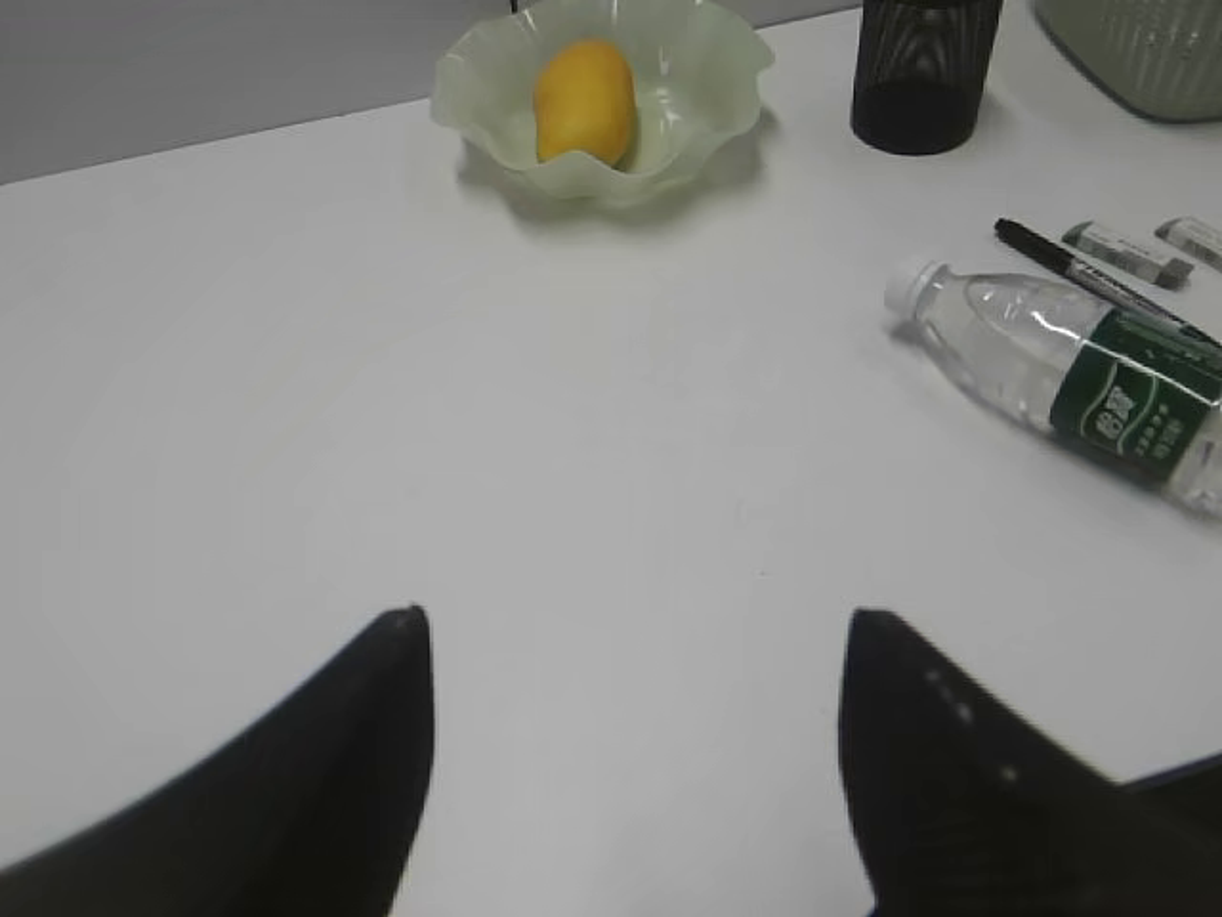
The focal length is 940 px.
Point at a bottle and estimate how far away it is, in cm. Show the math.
Pixel: (1110, 381)
Endpoints: (1038, 430), (1103, 302)
Apparent span = sqrt((1103 - 1038)^2 + (430 - 302)^2) = 144 px
Actual span ≈ 6.2 cm
Depth = focal length * actual span / apparent span = 940 * 6.2 / 144 = 40.5 cm
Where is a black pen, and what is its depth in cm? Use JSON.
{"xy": [1028, 243], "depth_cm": 51.8}
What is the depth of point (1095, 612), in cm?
38.2
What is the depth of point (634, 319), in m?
0.513
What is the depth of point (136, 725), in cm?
38.2
